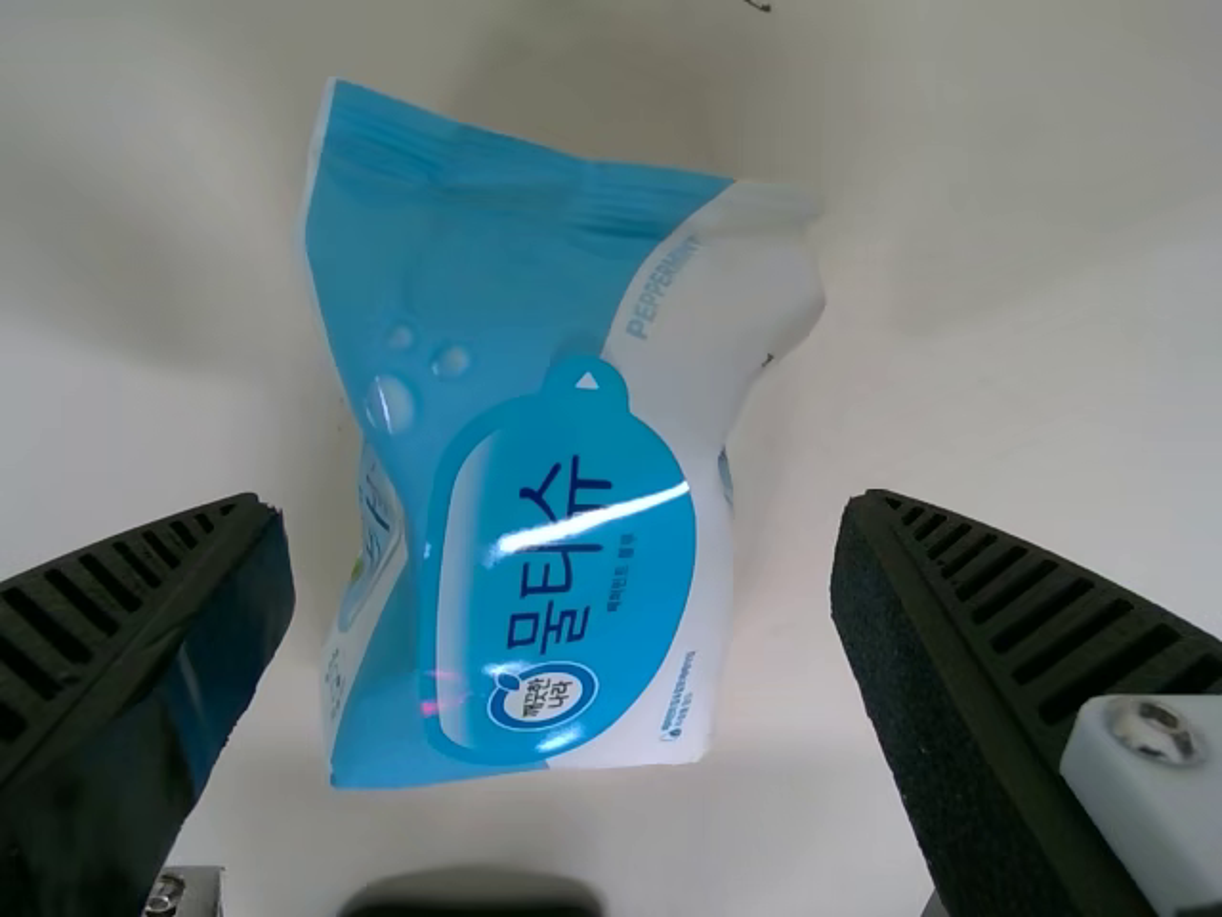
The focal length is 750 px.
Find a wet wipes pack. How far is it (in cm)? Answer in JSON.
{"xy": [554, 325], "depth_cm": 10.3}
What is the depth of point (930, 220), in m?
0.165
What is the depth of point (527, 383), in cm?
10.2
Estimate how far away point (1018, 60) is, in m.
0.154
